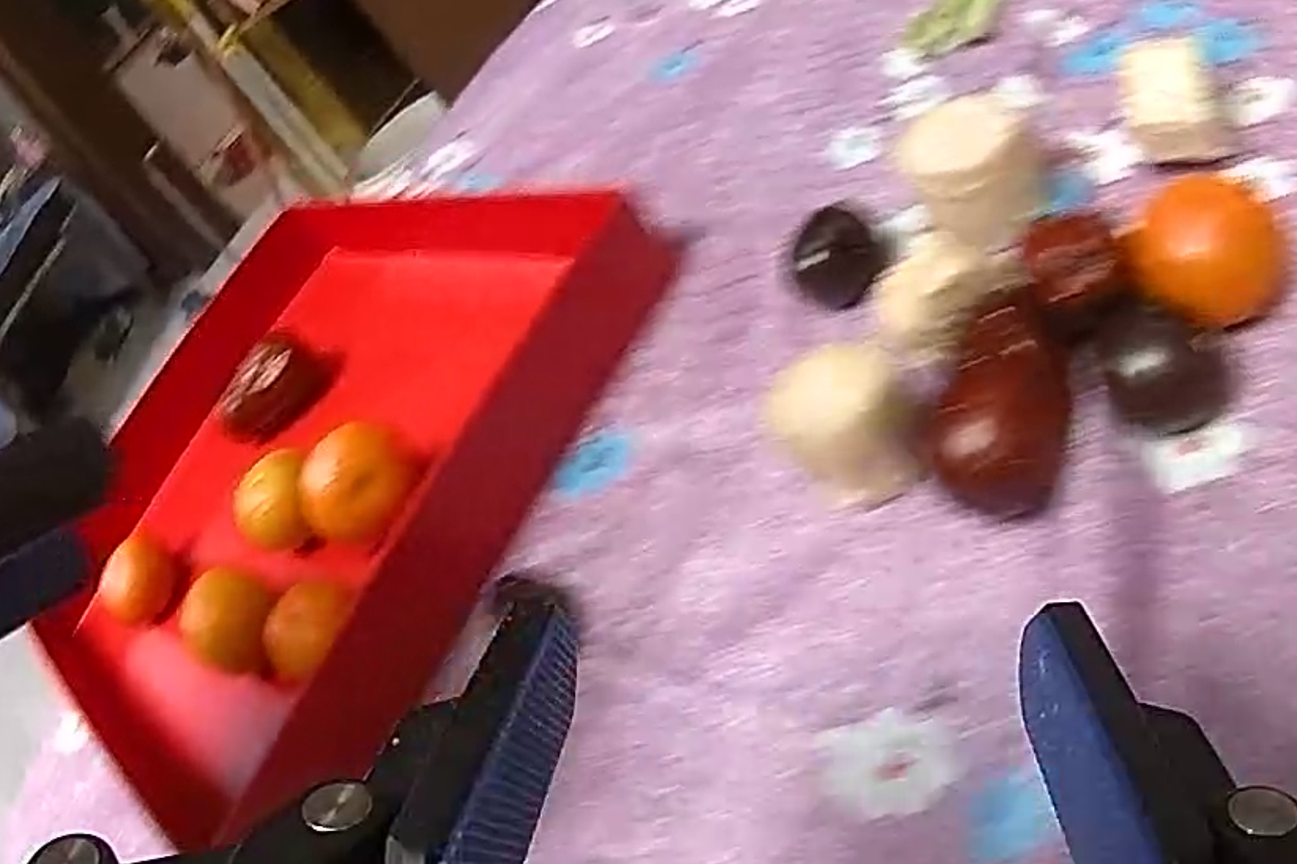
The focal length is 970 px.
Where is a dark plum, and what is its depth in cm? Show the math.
Pixel: (836, 257)
Edges: (805, 301), (866, 213)
Apparent size = sqrt((866 - 805)**2 + (301 - 213)**2) = 107 px
Actual size ~ 2.8 cm
Depth = focal length * actual size / apparent size = 970 * 2.8 / 107 = 25.4 cm
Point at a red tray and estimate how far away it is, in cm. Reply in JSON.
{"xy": [478, 305], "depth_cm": 34.4}
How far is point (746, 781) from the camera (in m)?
0.182
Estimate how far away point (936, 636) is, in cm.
18.5
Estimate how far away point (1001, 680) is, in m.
0.172
